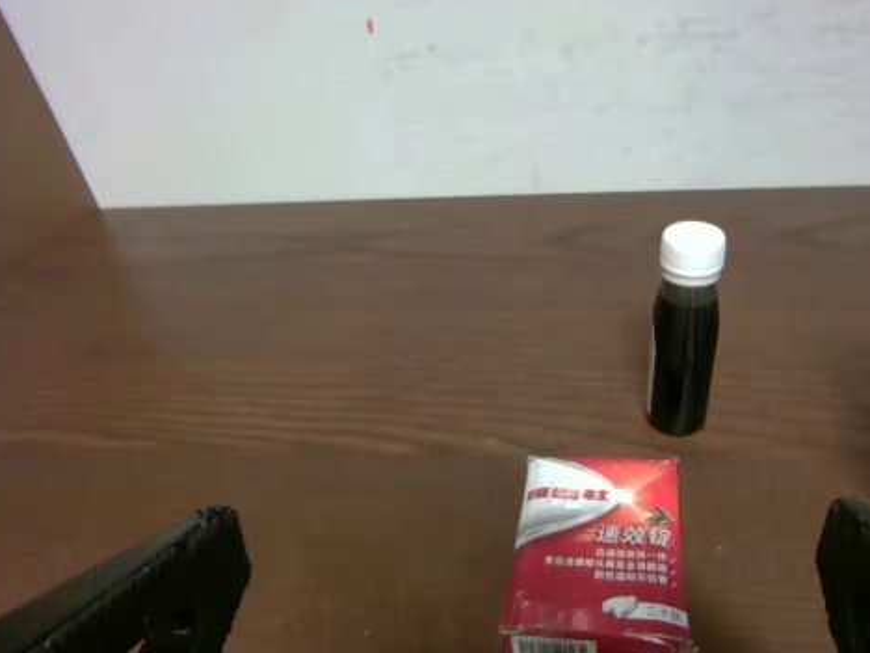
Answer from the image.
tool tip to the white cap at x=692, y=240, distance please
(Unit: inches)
8.4 inches, roughly.
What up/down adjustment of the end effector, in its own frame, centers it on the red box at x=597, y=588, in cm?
Move the gripper 11.4 centimeters down.
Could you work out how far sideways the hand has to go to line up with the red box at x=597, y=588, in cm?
3.0 centimeters to the right, approximately.
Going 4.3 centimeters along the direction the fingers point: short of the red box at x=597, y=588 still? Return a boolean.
true
